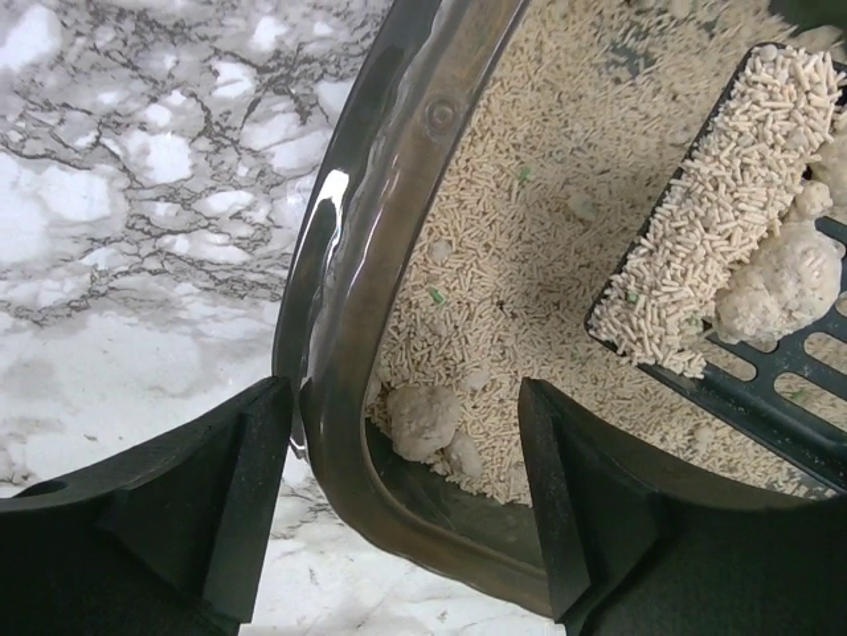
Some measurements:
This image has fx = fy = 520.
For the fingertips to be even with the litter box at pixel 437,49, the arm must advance 3.6 centimetres.
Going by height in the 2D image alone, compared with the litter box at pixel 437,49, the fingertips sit lower.
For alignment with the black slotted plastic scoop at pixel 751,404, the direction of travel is right.
